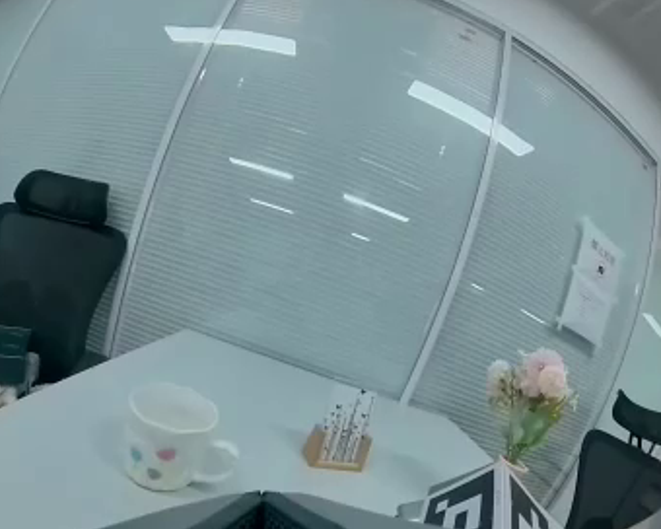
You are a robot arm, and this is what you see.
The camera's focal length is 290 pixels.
* **the surface at [288, 335] camera range (cm):** 96
* **the surface at [422, 325] distance from viewpoint (cm):** 102
* **depth at the surface at [467, 308] (cm):** 106
* **real distance the surface at [203, 316] to the surface at [214, 483] (cm):** 74
* **the surface at [111, 403] z-depth (cm):** 32
* **depth of the surface at [203, 316] (cm):** 93
* **distance from camera to the surface at [148, 199] (cm):** 93
